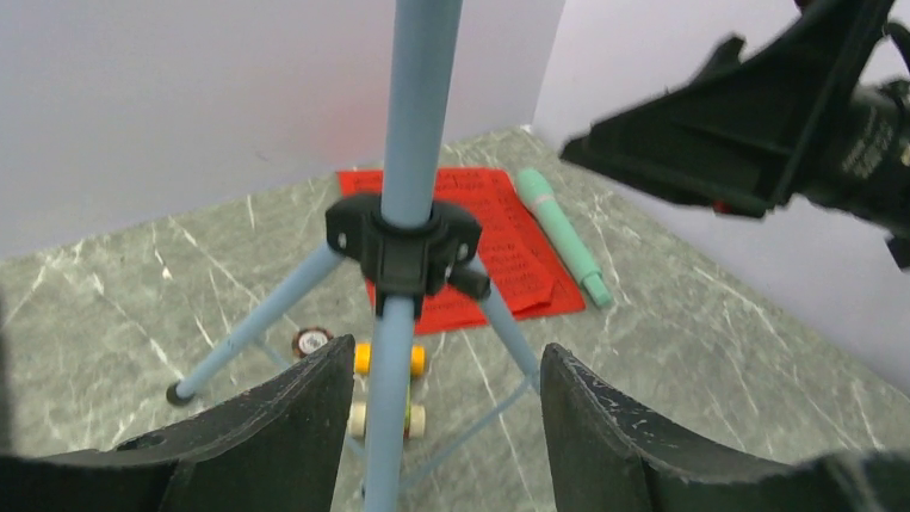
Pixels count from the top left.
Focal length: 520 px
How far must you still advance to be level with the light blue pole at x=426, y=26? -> 0.072 meters
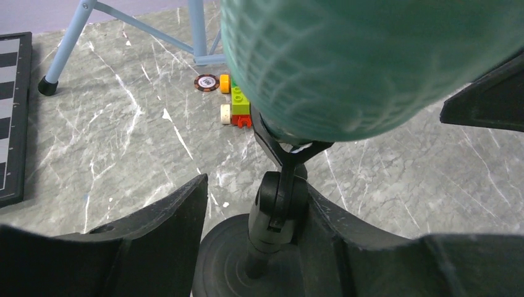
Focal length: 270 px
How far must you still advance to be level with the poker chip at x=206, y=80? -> 0.271 meters
